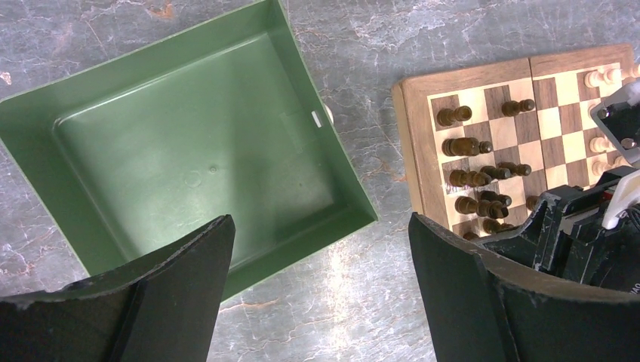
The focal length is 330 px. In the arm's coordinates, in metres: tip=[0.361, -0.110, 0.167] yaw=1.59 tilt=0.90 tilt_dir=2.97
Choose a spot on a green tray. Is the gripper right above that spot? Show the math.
Green tray: at (189, 151)
Where the gripper would land: (282, 201)
Error right in the image ≈ -0.080 m
Error up in the image ≈ 0.045 m
Image right, in the arm's axes = (cos(yaw), sin(yaw)) = (cos(1.59), sin(1.59)) = (-0.019, 1.000)
Image up, in the arm's axes = (-sin(yaw), cos(yaw)) = (-1.000, -0.019)
Move = error right · image right + error up · image up = -0.080 · (-0.019, 1.000) + 0.045 · (-1.000, -0.019) = (-0.043, -0.081) m
Goal = tip + move = (0.361, -0.110) + (-0.043, -0.081) = (0.318, -0.191) m
Length of the move = √((-0.043)² + (-0.081)²) = 0.092 m
Lined up (within 0.02 m)? 0.092 ≥ 0.02, so no
